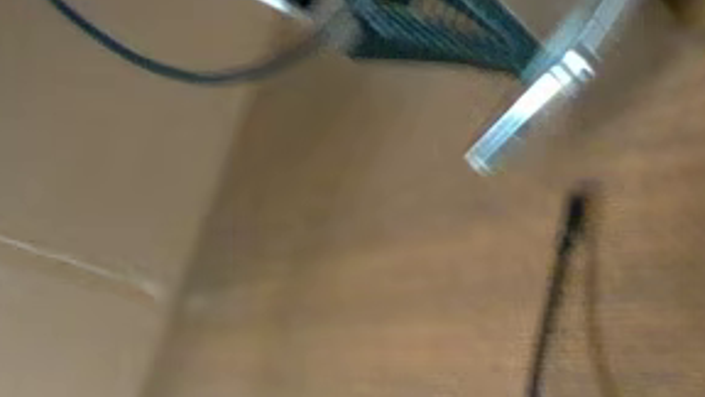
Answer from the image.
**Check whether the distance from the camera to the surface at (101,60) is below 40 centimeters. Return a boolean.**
False

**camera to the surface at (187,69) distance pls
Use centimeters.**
103.9 centimeters.

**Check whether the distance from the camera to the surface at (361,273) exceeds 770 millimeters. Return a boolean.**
False

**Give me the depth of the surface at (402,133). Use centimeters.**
52.5 centimeters.

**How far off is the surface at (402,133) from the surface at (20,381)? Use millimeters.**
590 millimeters.

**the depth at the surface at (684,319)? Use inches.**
9.6 inches.

